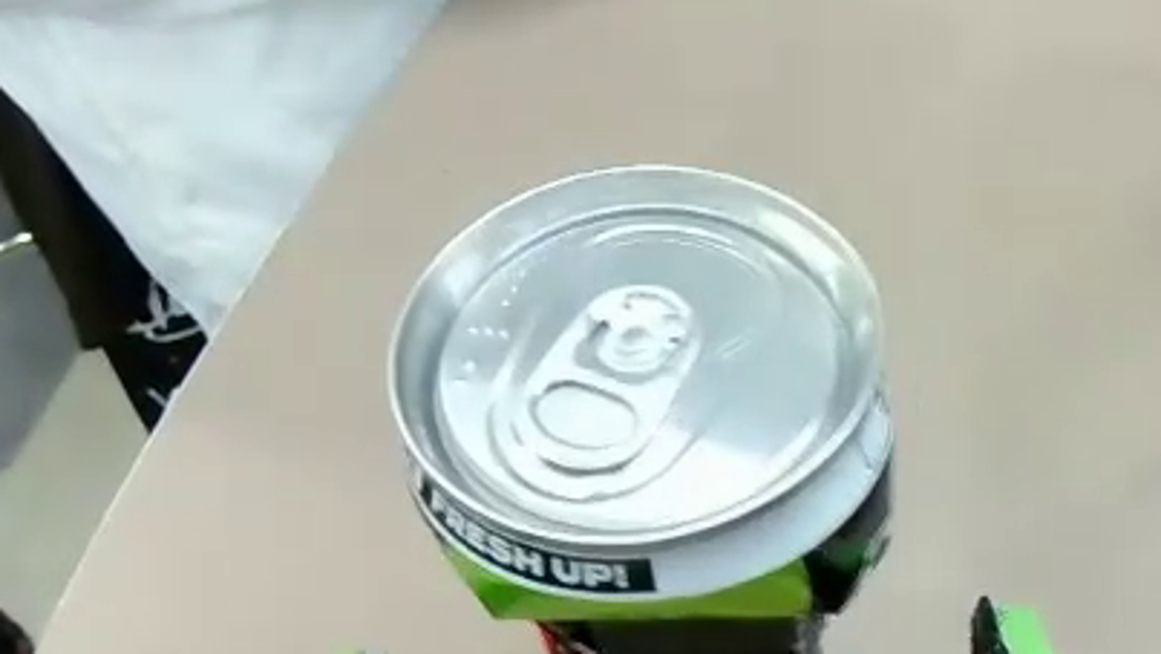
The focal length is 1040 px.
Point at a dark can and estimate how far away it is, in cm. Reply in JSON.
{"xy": [635, 364], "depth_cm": 11.0}
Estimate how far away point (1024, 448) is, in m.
0.246
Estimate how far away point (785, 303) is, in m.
0.113
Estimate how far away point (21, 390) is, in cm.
154.2
